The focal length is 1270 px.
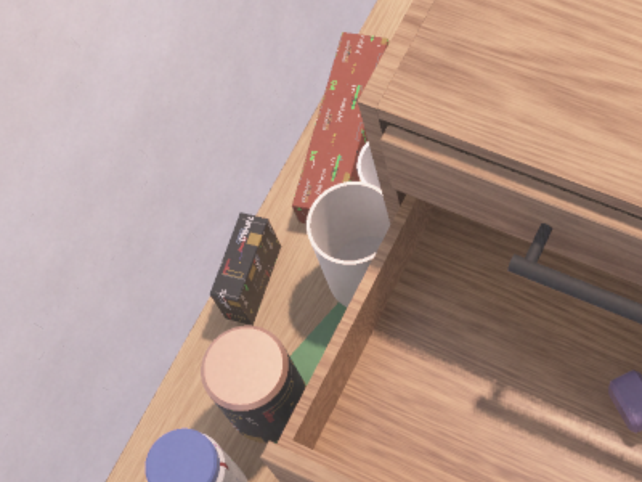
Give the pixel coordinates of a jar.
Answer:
(196, 479)

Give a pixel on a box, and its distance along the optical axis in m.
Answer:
(339, 121), 1.217 m

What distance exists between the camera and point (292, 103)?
185.9 cm

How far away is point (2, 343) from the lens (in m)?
1.384

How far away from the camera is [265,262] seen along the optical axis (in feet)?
3.871

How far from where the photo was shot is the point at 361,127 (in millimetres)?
1210

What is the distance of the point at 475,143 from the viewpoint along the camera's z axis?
742 millimetres

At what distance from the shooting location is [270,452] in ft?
2.588

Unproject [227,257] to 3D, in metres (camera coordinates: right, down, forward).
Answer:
(-0.084, 0.015, 1.149)

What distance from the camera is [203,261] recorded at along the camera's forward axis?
178.0 cm

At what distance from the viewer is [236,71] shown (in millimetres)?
1651

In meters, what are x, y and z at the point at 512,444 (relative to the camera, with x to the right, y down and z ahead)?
(0.126, 0.134, 0.833)

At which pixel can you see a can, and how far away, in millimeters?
(252,381), 1047 millimeters
